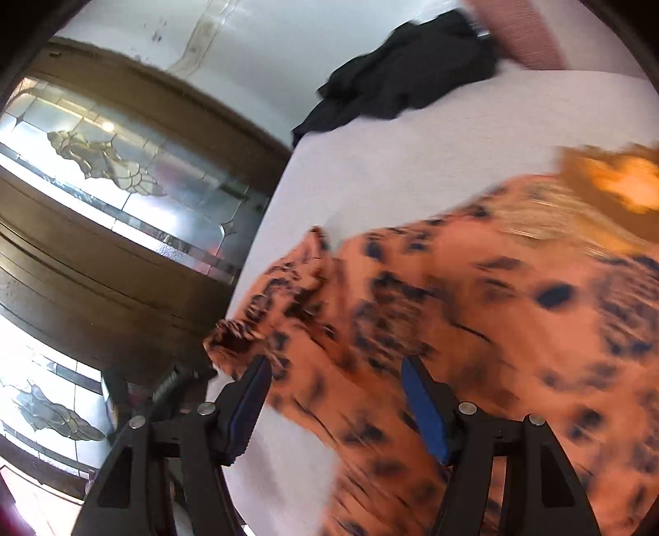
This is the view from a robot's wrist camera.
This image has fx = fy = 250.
The estimated depth of pixel (139,181) from the camera is 58.9 centimeters.
For pixel (191,282) versus pixel (198,426), closer to the camera is pixel (198,426).
The depth of pixel (386,282) exceeds that of pixel (434,401) by 10.6 centimeters.
Between pixel (361,143) and pixel (174,109), the one that comes first in depth is pixel (361,143).
The Euclidean distance from pixel (174,109) to pixel (361,143) measures 79.8 centimeters.
